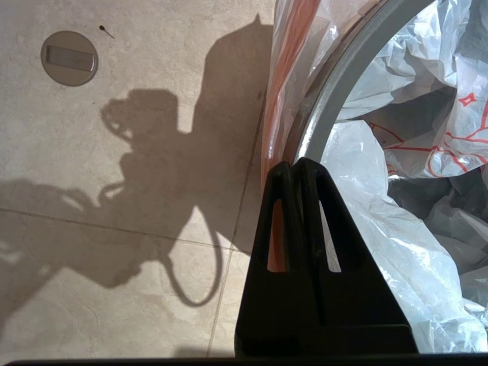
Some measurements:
Can you estimate how wide the round floor drain cover actually is, in inches? Round it. Reply in plain English. Measured across, the round floor drain cover comes to 2 inches.
What depth would a depth sensor at the camera report for the round floor drain cover, in inches? Round it. Reply in plain English. In this image, the depth of the round floor drain cover is roughly 14 inches.
